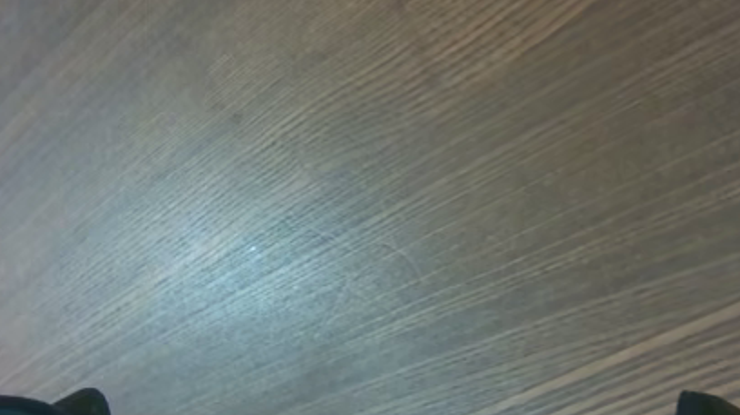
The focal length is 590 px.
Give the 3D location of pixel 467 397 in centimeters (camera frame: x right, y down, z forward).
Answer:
(4.2, 8.2, 25.2)

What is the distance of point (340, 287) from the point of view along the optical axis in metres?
0.274

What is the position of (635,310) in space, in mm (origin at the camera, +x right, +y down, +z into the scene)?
(102, 39, 219)

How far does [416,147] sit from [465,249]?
0.157 feet

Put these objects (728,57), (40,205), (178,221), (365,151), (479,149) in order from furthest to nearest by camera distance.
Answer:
1. (40,205)
2. (178,221)
3. (365,151)
4. (479,149)
5. (728,57)

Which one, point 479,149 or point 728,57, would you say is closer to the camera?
point 728,57

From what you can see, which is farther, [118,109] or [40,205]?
[40,205]

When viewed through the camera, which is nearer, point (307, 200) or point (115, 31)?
point (307, 200)

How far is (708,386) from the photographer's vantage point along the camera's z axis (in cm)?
21.0

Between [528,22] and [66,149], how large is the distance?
0.868 ft

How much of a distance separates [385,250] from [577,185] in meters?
0.087

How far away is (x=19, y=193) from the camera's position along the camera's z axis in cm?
36.3

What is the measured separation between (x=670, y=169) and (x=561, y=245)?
4.9 centimetres

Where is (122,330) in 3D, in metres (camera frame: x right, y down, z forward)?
(-0.138, 0.069, 0.336)

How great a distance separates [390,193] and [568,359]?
101mm

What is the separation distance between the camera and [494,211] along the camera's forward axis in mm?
239

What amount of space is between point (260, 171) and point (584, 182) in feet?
0.492

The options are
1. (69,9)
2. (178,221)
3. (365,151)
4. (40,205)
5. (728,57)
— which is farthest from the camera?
(40,205)

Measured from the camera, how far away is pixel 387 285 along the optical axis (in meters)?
0.263

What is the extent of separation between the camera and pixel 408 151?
253mm

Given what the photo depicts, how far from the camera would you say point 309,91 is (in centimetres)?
27.1

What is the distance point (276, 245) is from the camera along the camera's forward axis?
0.287m

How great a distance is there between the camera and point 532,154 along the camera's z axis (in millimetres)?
230
